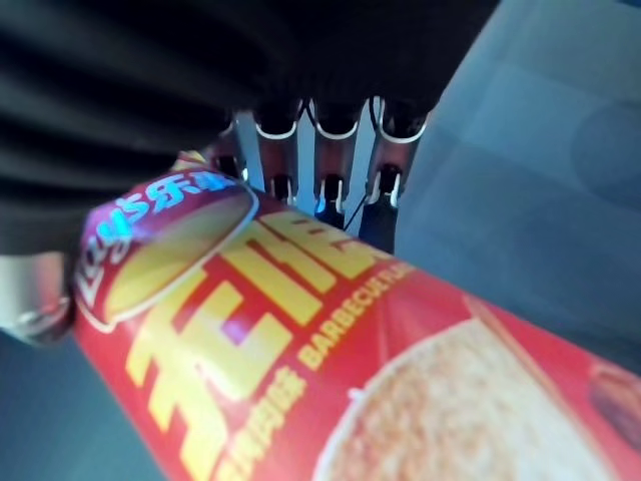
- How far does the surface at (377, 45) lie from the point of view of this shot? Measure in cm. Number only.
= 6.1
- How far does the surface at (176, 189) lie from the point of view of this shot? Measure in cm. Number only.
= 9.3
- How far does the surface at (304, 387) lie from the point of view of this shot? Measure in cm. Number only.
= 5.5
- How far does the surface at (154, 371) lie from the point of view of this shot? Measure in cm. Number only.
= 6.9
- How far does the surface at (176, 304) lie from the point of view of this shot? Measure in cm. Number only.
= 7.2
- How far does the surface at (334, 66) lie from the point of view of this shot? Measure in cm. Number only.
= 6.4
